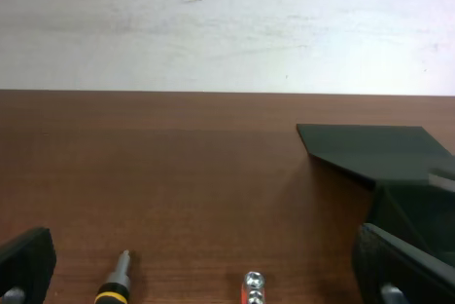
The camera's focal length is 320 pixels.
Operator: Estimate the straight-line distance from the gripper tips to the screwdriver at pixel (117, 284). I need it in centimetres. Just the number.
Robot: 18.6
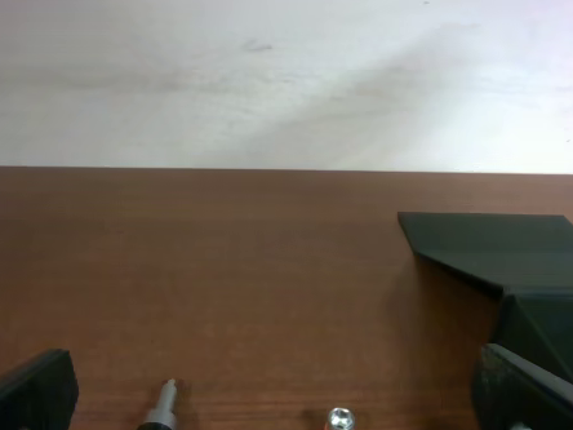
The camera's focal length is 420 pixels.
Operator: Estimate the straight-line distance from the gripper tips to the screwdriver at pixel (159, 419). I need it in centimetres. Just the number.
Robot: 18.7
